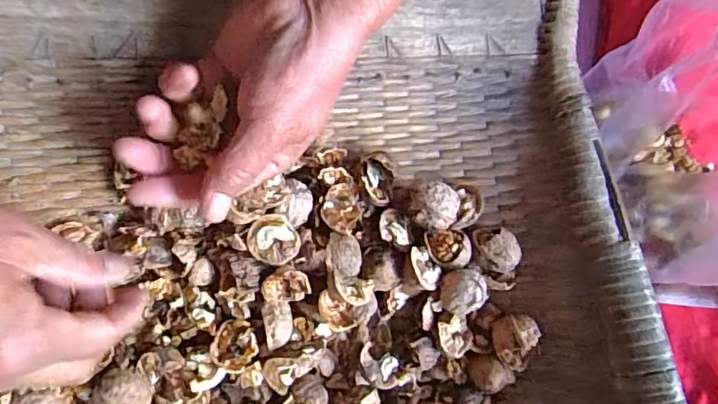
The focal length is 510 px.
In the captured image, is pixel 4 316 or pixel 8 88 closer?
pixel 4 316

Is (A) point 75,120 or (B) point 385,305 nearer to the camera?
(A) point 75,120

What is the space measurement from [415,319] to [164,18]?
249 millimetres

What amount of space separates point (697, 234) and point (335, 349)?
0.906 ft

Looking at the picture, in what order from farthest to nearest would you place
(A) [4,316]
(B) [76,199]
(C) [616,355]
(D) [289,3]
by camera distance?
(C) [616,355] > (B) [76,199] > (D) [289,3] > (A) [4,316]

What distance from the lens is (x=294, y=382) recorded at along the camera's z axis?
32.9cm

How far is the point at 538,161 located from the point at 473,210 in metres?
0.058

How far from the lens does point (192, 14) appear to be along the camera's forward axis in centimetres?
28.7

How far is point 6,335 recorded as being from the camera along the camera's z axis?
0.179 meters

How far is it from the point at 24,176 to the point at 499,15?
31.3 centimetres

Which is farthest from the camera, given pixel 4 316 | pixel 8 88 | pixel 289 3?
pixel 8 88

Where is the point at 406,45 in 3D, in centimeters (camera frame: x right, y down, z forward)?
(3.0, -10.1, 33.2)

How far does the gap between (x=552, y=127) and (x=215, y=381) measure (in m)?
0.276

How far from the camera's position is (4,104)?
0.884 feet

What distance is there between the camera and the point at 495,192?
37.3 cm

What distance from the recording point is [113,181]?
0.299 metres

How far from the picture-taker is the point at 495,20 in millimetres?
352

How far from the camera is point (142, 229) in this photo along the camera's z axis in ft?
0.978

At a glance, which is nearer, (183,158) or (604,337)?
(183,158)

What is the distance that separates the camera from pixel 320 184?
0.332 m

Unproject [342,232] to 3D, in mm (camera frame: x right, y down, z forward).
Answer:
(-11, 19, 322)

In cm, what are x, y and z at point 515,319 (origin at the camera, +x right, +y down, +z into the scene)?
(10.5, 7.9, 35.2)
